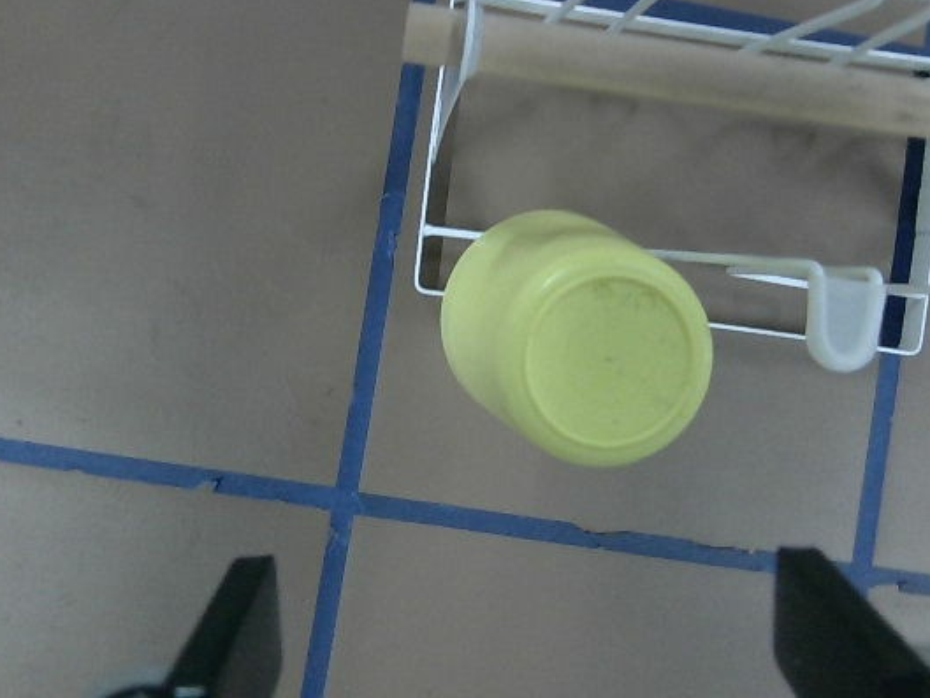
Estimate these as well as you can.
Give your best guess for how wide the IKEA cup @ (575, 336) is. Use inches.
~2.2 inches
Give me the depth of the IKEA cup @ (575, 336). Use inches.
~8.0 inches
